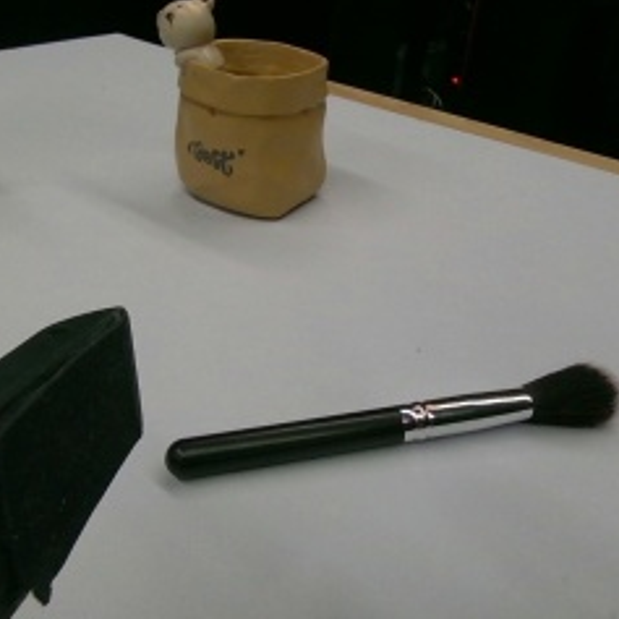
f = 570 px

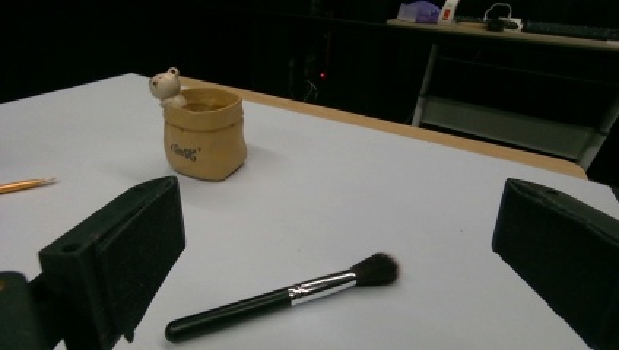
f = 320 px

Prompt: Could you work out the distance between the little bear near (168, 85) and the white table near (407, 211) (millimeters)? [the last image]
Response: Roughly 250 mm.

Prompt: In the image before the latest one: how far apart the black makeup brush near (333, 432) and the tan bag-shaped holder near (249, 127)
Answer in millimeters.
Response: Roughly 170 mm.

